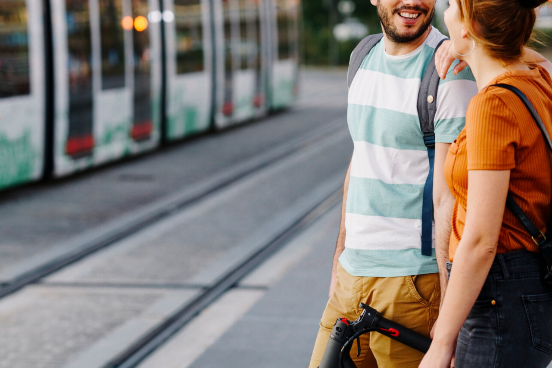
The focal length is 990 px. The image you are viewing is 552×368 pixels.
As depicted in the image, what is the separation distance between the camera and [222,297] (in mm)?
6602

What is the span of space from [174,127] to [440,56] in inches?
498

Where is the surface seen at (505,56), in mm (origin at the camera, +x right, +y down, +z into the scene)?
(545, -302, 2335)

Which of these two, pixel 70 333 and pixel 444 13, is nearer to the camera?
pixel 444 13

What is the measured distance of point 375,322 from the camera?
105 inches

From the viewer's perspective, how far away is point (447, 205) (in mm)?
2540

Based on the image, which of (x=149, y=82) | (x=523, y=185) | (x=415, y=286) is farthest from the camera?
(x=149, y=82)

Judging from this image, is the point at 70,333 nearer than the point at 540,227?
No

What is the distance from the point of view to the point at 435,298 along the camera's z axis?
2711 mm

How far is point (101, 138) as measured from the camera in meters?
12.2

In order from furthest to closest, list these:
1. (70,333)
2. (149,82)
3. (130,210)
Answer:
(149,82) → (130,210) → (70,333)

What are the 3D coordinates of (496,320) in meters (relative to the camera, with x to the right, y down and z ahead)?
(0.52, 0.32, 2.32)

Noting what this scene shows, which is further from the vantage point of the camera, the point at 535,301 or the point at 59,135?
the point at 59,135

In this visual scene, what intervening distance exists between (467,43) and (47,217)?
7.68 meters

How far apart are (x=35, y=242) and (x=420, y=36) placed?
6285mm

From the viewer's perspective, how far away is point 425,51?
2.69 metres

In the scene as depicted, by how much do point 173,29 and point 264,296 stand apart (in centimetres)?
895

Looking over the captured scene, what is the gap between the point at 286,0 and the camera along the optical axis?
2149 cm

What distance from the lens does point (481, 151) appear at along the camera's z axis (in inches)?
87.6

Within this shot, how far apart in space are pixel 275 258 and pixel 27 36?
4.25 m

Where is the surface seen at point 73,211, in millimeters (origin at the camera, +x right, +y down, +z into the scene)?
(-2020, 272, 9921)

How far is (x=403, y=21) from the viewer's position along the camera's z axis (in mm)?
2680

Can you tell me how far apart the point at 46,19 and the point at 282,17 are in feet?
35.3
